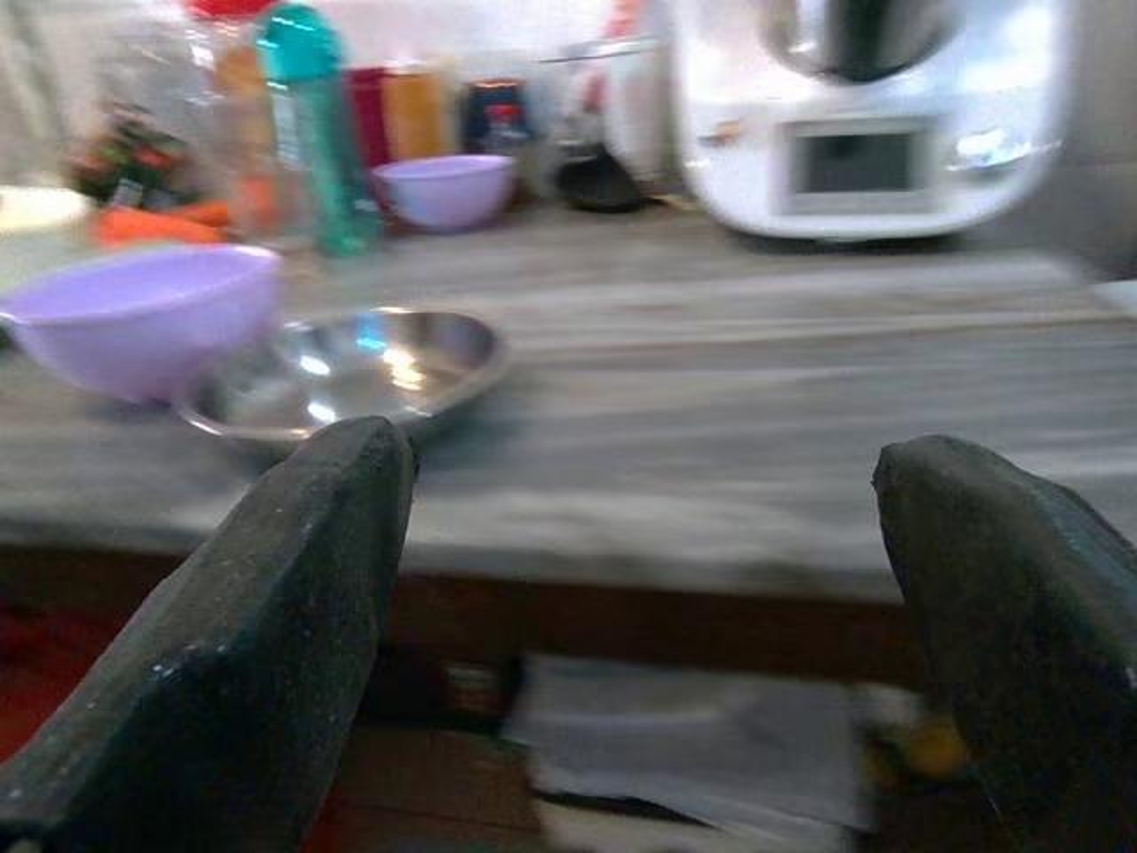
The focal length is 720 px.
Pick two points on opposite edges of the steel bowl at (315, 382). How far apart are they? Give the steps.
True size ~ 15.1 cm
Endpoints: (191, 392), (504, 368)
Apparent size = sqrt((504 - 191)**2 + (392 - 368)**2) = 314 px
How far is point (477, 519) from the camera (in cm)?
27.6
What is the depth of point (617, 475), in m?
0.294
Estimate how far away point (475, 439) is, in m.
0.330
